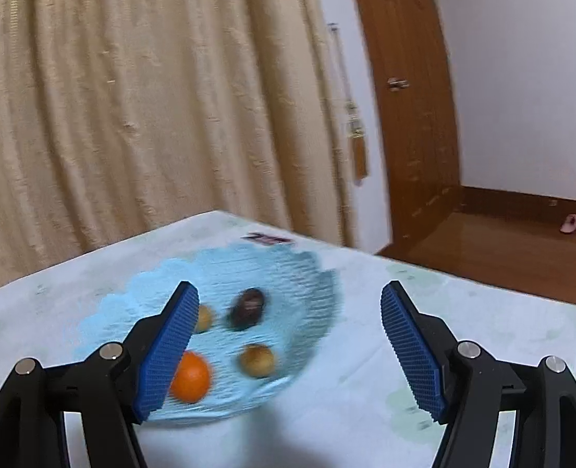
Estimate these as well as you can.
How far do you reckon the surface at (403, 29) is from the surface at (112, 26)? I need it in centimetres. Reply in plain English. ~153.8 cm
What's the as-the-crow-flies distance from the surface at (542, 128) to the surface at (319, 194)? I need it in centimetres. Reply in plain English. ~174.1 cm
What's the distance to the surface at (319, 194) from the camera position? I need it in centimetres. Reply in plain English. 101.2 cm.
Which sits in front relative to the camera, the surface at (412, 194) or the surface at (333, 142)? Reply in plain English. The surface at (333, 142) is in front.
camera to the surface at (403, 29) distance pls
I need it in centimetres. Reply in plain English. I'd say 143.9 cm.
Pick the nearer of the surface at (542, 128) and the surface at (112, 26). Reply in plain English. the surface at (112, 26)
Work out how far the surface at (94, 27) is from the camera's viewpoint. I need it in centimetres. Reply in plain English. Around 55.3 cm.
